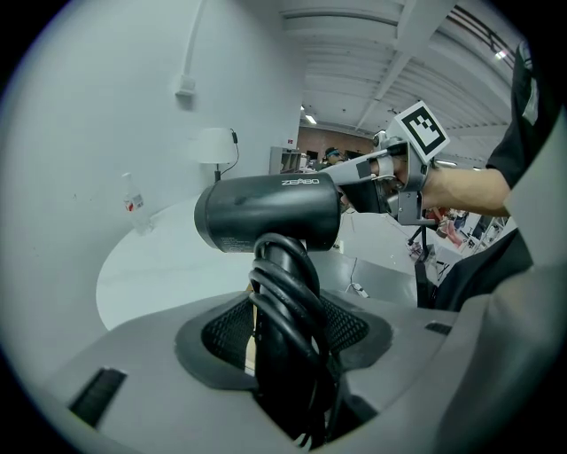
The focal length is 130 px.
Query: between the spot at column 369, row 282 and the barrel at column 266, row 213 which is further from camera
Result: the spot at column 369, row 282
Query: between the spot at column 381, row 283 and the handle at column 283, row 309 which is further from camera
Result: the spot at column 381, row 283
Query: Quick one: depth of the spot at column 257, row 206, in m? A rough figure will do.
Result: 0.11 m
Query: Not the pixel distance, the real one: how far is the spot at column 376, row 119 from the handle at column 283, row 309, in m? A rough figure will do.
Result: 5.30 m
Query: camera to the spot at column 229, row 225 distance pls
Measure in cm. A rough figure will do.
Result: 11 cm
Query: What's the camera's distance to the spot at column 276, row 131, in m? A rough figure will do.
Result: 1.27 m
